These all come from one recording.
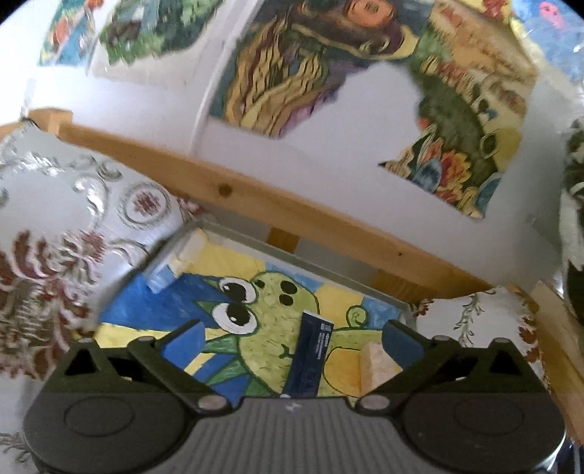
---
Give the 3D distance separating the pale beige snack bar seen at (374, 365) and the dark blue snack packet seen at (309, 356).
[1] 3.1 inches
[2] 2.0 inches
1
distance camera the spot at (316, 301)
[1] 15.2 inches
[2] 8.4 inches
1
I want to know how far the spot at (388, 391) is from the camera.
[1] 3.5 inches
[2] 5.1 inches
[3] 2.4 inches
3
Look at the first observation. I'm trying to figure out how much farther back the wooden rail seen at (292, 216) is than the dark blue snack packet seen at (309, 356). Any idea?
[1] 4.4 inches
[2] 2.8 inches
1
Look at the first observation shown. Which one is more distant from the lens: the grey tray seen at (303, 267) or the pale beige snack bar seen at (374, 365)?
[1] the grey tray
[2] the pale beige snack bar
1
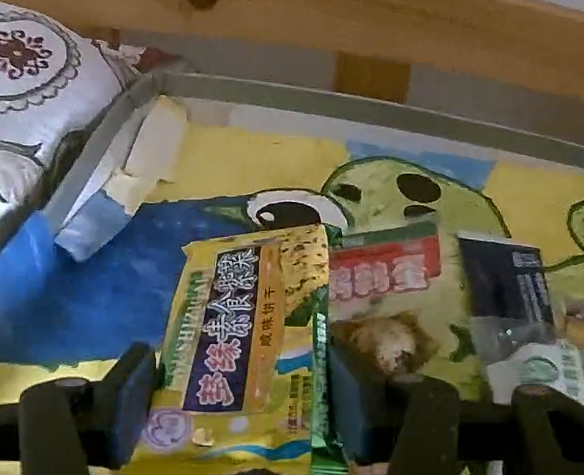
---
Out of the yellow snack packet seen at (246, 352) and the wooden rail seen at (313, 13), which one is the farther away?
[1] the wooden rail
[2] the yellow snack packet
1
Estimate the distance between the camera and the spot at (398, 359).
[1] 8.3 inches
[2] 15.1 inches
1
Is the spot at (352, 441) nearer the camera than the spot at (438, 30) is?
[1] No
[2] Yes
2
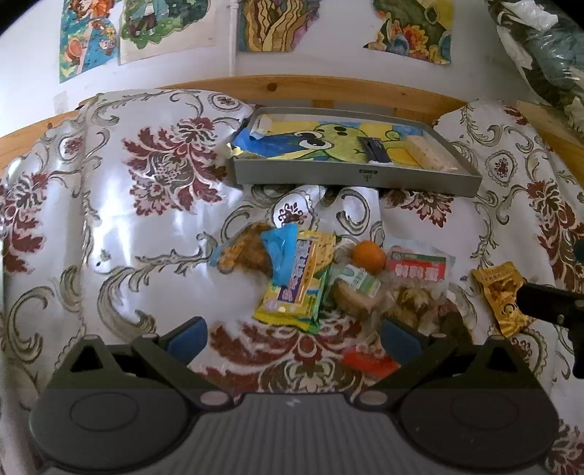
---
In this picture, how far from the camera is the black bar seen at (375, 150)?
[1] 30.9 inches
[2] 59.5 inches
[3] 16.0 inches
3
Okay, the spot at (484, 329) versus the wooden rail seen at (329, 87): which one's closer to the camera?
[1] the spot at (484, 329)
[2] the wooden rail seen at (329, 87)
1
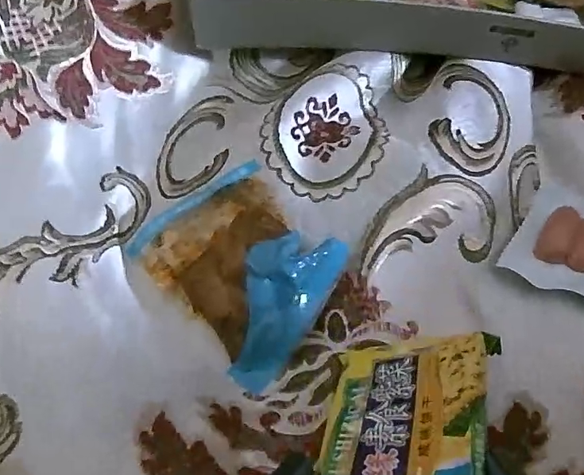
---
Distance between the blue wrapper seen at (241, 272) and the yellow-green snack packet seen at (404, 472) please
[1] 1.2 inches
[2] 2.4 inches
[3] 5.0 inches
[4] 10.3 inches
3
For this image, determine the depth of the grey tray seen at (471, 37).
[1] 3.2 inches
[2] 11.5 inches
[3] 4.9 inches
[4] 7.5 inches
2
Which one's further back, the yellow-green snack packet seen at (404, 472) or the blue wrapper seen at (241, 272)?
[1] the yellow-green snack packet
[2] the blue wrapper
2
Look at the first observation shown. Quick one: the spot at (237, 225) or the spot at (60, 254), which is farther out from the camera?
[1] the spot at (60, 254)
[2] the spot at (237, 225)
2
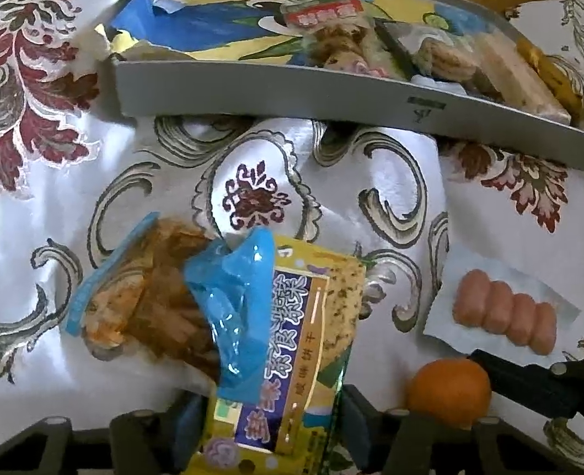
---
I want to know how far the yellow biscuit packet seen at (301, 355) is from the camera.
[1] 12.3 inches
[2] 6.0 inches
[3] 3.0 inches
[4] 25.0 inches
2
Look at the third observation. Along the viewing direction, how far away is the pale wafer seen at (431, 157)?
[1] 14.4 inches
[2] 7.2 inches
1
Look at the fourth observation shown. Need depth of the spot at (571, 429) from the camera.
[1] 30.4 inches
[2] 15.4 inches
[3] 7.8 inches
3
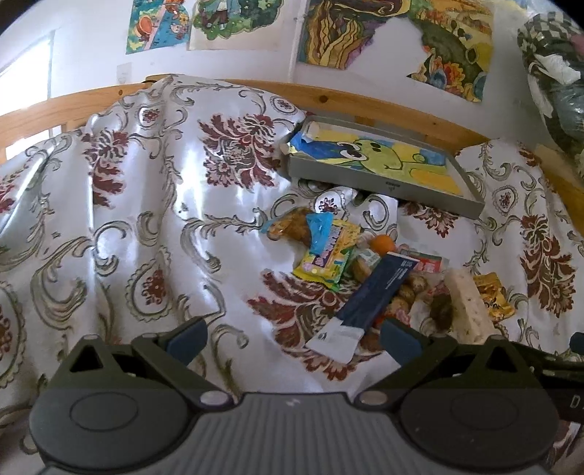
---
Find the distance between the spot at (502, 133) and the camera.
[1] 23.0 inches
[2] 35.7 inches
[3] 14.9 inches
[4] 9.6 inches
1
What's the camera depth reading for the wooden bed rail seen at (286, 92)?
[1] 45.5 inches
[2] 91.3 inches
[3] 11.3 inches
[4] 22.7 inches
4
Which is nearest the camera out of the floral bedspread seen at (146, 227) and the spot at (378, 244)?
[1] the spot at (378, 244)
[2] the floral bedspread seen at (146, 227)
2
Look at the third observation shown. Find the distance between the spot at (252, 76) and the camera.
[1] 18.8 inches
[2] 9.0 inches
1
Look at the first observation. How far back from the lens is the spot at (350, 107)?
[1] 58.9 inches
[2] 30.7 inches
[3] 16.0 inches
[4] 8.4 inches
3
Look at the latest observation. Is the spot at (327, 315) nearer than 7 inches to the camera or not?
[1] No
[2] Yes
1
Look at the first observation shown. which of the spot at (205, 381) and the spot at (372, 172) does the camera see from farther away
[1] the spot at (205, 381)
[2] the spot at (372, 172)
2
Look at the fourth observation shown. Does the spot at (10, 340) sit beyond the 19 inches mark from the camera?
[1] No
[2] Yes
1
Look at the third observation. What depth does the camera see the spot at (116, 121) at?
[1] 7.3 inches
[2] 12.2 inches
2
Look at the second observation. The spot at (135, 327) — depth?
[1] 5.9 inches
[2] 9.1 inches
2
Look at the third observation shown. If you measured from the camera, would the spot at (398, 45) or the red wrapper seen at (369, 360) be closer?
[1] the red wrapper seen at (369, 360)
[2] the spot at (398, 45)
1
